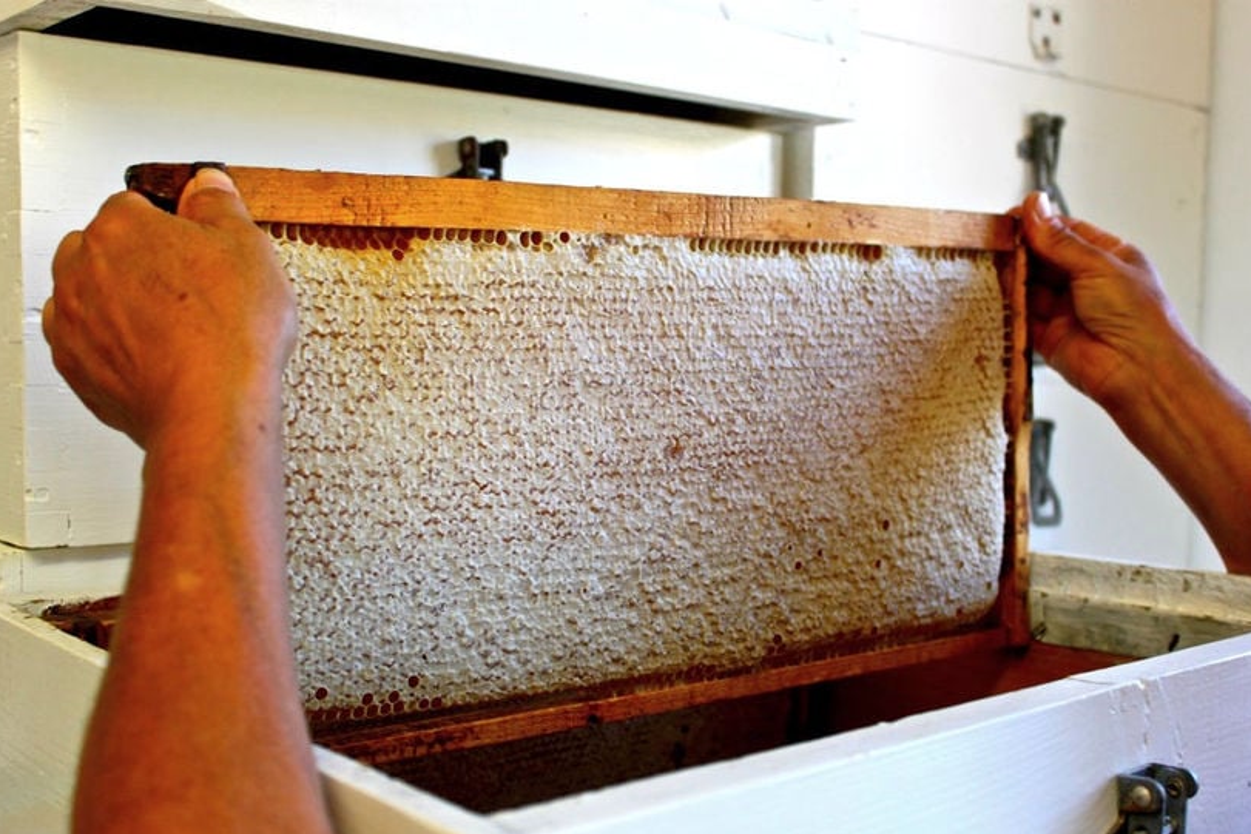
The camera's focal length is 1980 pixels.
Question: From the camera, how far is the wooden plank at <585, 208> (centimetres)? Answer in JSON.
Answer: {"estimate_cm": 99.8}

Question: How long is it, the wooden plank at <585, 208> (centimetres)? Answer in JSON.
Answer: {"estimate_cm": 44.0}

